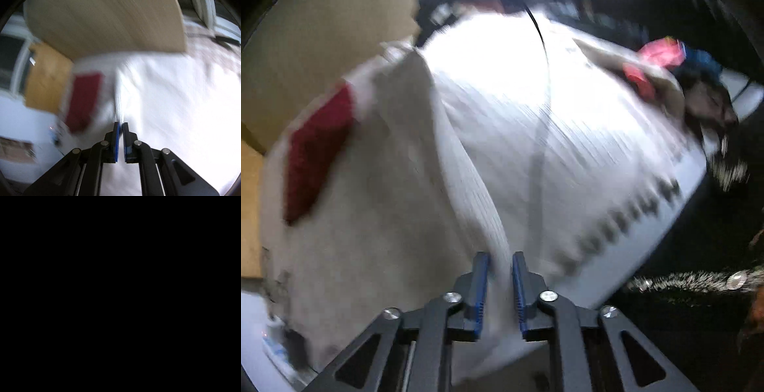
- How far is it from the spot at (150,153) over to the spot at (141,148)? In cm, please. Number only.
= 1.1
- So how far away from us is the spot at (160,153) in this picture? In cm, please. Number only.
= 6.7
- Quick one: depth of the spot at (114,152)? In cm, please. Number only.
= 7.3
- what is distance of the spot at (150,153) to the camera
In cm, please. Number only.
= 6.3
